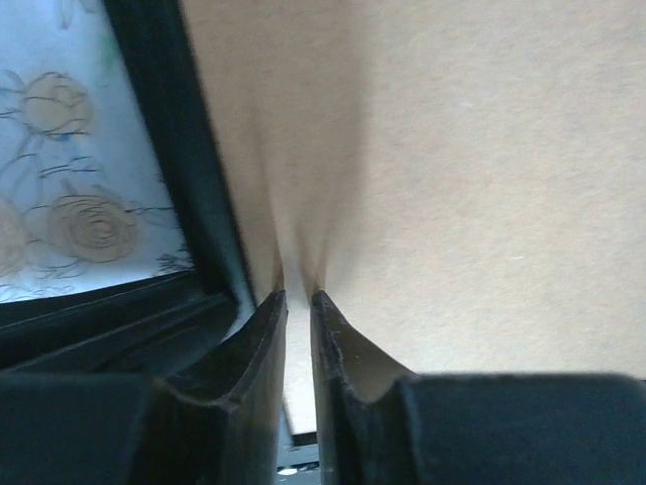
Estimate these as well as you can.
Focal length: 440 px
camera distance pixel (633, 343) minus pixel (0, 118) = 2.8 inches.
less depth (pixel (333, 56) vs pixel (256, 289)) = Pixel (333, 56).
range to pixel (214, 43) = 4.2 inches.
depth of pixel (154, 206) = 5.4 inches.
